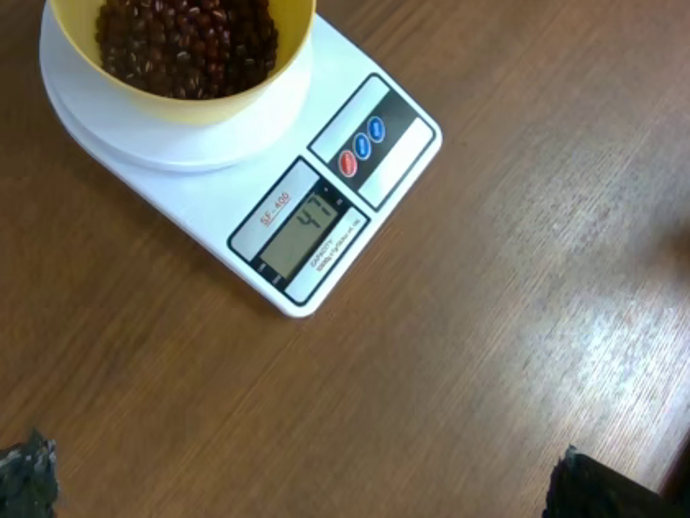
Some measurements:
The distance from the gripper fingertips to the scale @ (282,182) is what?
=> Distance is 8.8 inches.
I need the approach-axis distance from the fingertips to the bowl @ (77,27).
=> Roughly 8.0 inches ahead of the tips.
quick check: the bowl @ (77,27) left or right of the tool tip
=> I'd say left.
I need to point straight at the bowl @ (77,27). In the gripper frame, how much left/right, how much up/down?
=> You'd move 4.2 inches to the left and 2.9 inches up.
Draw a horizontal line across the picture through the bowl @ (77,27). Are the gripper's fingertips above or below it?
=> In the picture, the gripper's fingertips are below the bowl @ (77,27).
